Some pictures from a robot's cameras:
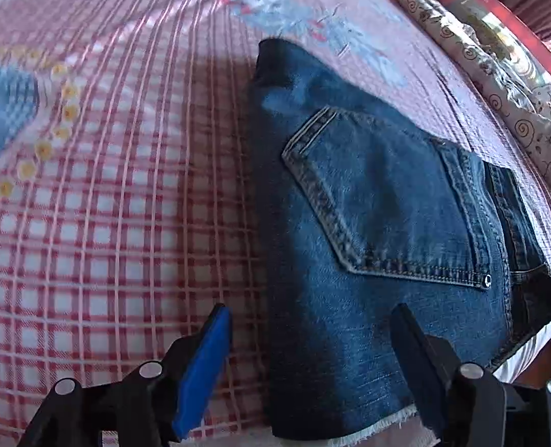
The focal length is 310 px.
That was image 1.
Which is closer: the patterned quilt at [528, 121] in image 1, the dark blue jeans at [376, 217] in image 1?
the dark blue jeans

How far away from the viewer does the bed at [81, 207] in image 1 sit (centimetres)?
11.7 cm

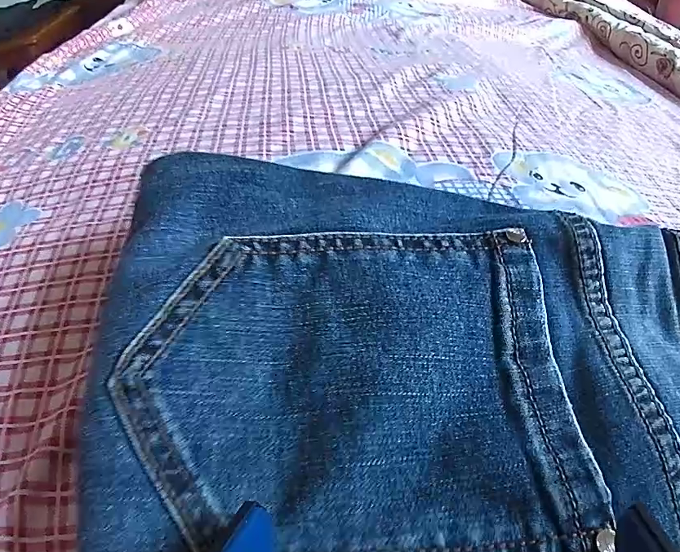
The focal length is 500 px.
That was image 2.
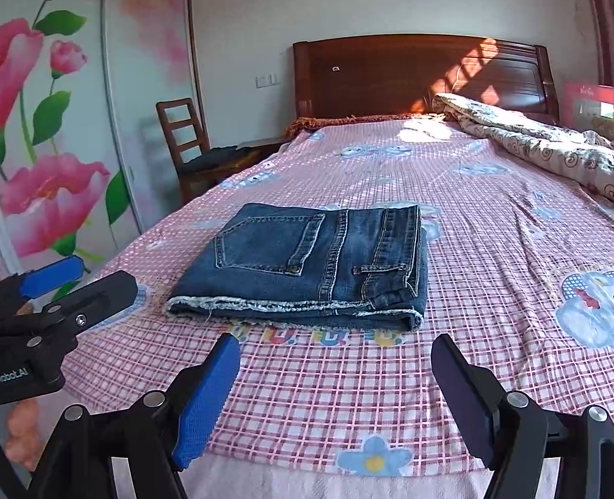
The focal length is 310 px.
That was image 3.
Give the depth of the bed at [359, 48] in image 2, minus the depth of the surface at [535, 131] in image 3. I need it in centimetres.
-30.2 cm

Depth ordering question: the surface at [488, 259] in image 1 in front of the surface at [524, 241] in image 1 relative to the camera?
yes

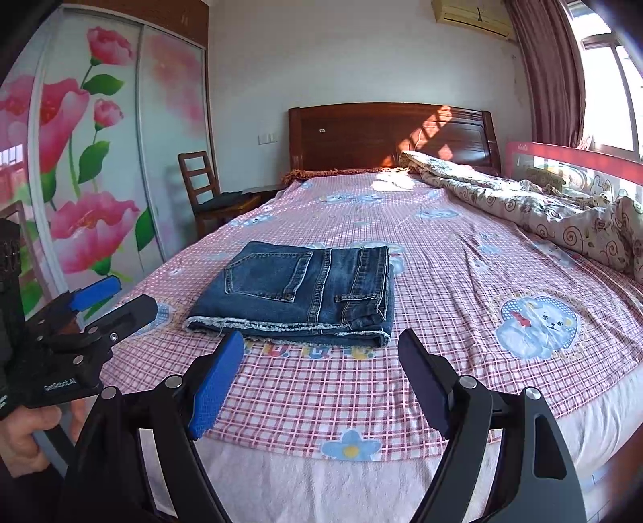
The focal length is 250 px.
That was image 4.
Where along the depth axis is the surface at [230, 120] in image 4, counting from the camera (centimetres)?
181.8 cm

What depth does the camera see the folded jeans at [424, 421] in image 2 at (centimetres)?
12.9 cm

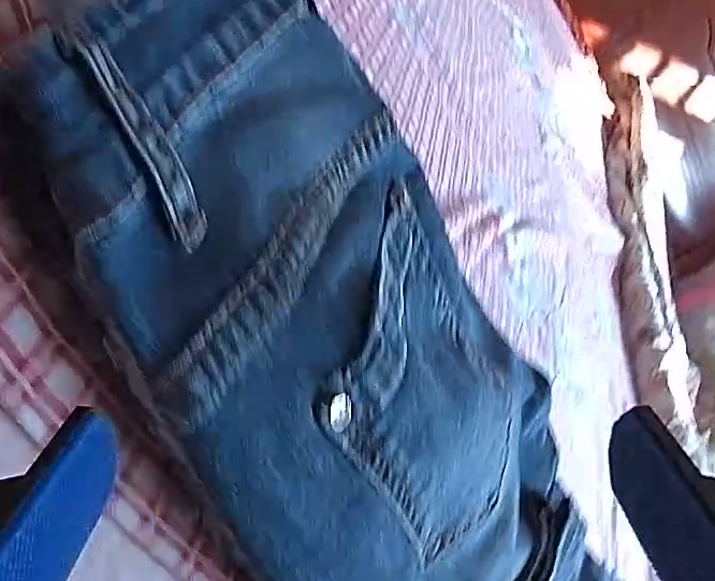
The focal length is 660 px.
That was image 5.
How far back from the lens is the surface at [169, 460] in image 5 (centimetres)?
14.3 cm

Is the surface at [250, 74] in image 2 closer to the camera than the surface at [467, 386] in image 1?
no

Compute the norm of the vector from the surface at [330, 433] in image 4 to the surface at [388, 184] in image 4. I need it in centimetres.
122.8 cm

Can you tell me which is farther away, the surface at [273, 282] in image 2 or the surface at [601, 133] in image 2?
the surface at [601, 133] in image 2

